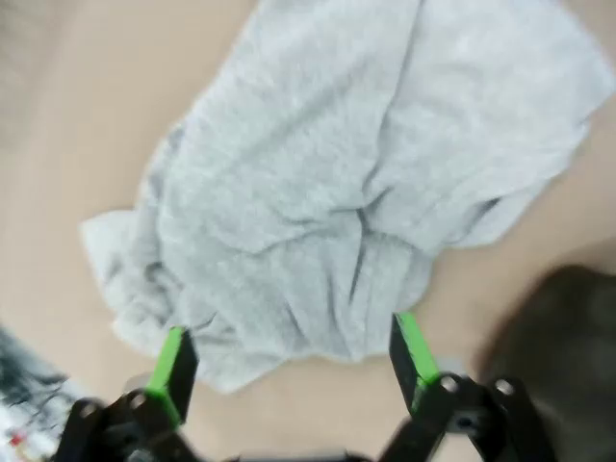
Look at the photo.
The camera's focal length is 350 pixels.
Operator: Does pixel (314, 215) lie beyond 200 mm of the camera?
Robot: no
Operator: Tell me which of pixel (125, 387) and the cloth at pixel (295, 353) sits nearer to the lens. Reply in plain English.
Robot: Pretty sure it's the cloth at pixel (295, 353).
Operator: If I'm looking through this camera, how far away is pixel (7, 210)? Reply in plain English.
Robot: I'd say 212 mm.
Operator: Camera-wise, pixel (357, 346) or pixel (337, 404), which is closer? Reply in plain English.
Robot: Pixel (357, 346), it seems.
